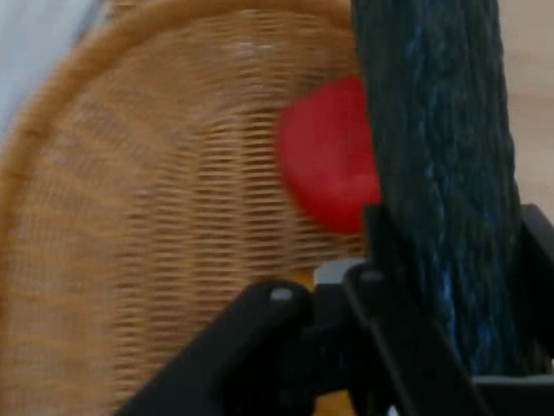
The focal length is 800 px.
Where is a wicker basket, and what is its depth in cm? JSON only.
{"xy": [136, 208], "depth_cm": 47.3}
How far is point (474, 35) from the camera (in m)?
0.154
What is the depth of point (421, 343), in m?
0.113
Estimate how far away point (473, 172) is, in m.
0.150
